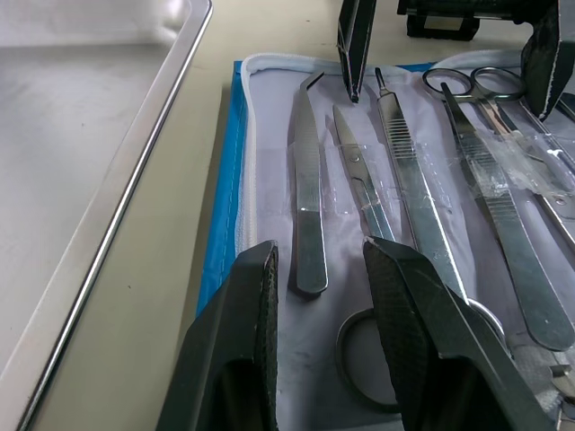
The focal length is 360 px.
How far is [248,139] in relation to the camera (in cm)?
14.0

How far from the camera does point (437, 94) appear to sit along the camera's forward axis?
159 millimetres

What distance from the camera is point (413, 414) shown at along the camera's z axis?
0.213ft

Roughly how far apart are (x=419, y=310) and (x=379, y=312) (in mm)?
27

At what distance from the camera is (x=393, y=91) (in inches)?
6.41

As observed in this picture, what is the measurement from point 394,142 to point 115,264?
11.2 cm

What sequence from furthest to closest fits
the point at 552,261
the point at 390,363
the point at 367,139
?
the point at 367,139 > the point at 552,261 > the point at 390,363

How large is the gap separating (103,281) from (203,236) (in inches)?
1.40

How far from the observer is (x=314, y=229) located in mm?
112

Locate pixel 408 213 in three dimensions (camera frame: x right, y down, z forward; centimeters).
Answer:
(4.0, 0.0, 11.6)

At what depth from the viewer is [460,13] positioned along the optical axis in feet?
0.61

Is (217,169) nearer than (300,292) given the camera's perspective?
No

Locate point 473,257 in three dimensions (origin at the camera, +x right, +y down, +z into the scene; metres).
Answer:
(0.057, 0.013, 0.107)

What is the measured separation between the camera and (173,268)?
119 mm

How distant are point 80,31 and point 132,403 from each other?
0.24 metres

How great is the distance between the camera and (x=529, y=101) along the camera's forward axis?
15.0 centimetres

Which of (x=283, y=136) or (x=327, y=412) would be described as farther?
(x=283, y=136)

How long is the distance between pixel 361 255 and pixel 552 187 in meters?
0.08

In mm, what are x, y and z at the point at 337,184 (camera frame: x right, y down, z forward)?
(17, -10, 124)

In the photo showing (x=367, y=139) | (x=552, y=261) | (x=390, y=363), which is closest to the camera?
(x=390, y=363)

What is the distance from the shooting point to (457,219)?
0.12 metres

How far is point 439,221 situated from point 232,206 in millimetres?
68

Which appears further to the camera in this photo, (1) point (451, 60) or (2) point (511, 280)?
(1) point (451, 60)
